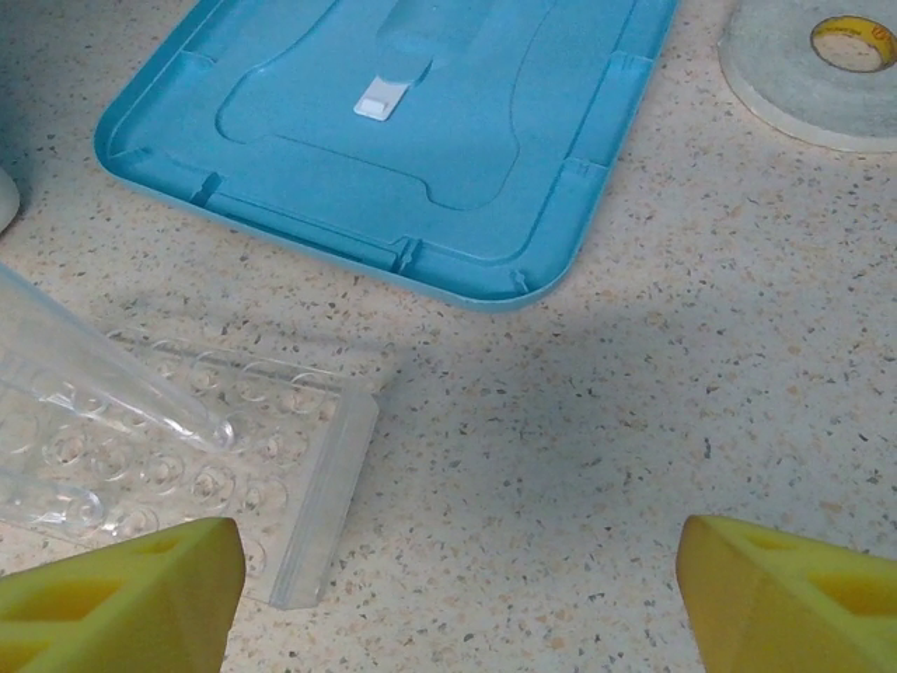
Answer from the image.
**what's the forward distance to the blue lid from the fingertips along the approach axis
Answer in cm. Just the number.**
21

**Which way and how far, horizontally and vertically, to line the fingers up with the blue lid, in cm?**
1 left; 4 up

